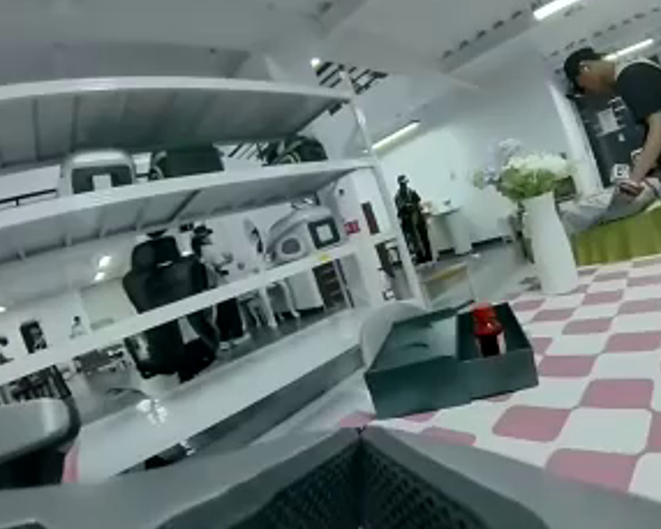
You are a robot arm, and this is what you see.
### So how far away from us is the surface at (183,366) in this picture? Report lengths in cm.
The depth is 215.2 centimetres.

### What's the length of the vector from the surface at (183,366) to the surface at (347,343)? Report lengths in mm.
Roughly 1185 millimetres in a straight line.

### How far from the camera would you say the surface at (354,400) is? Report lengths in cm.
Its depth is about 194.3 centimetres.

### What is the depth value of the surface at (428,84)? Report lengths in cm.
I'd estimate 441.6 centimetres.

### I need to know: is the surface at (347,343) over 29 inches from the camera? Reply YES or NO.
YES

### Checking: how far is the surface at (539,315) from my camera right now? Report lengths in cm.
I'd estimate 66.7 centimetres.

